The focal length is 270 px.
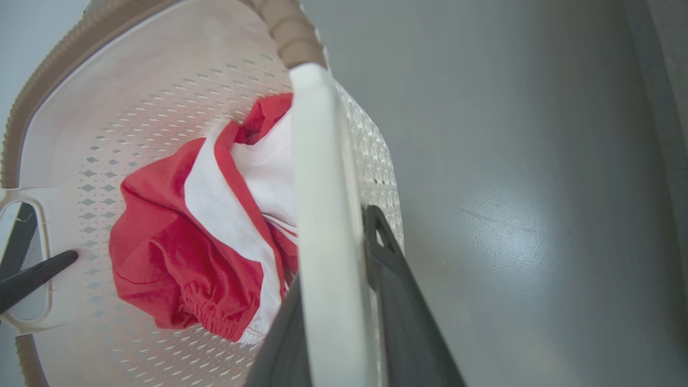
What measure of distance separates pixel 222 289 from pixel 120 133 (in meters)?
0.136

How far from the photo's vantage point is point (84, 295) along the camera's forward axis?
0.199 metres

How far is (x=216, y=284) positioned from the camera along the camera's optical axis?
18.4 centimetres

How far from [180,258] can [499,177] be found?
0.245 meters

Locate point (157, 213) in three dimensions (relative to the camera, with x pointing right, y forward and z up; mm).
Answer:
(-132, 185, -16)

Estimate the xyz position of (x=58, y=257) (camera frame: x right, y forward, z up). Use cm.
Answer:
(-21.7, 18.9, -5.0)

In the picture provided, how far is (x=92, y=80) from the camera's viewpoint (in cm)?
13.3

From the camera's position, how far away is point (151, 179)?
0.186 meters

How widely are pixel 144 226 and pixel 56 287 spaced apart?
0.092 meters

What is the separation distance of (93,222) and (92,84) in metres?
0.125

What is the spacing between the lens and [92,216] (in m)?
0.203

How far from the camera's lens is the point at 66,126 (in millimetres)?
160

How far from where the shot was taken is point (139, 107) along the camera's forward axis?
0.559 ft

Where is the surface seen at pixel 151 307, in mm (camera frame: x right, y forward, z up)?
(-139, 186, -84)

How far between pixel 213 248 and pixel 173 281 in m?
0.035

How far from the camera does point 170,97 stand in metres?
0.169

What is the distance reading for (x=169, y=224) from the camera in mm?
183

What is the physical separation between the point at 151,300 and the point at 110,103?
136 mm
